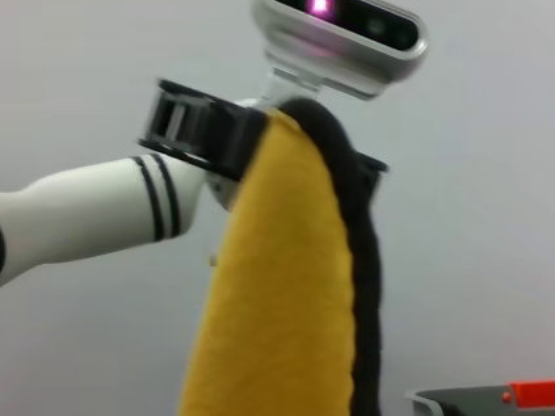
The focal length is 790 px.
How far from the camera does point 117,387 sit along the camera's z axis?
760 mm

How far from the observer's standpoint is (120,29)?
2.545ft

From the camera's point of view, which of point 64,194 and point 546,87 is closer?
point 64,194

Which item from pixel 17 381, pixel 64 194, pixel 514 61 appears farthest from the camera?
pixel 514 61

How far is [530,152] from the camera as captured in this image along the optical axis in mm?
841

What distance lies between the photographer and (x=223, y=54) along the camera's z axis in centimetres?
79.1

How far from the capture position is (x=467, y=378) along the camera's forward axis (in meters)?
0.816

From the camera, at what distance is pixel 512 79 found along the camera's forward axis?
842 millimetres

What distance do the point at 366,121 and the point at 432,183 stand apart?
94mm

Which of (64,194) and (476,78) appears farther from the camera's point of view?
(476,78)

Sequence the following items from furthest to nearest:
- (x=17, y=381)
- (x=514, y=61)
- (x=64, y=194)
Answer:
(x=514, y=61), (x=17, y=381), (x=64, y=194)

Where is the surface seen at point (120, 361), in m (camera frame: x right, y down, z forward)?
(-0.151, 0.147, 0.762)

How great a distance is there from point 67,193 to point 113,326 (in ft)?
1.073

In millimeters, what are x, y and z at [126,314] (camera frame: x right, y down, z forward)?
(-145, 102, 765)

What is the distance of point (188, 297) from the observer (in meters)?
0.776

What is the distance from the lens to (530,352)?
2.719ft

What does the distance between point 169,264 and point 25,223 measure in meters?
0.330

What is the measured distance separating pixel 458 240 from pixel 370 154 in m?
0.130

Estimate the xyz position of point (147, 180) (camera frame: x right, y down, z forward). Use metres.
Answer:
(-0.077, -0.016, 0.474)

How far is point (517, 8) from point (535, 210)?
0.701 feet

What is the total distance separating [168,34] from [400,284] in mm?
338

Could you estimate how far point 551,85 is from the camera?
849 mm
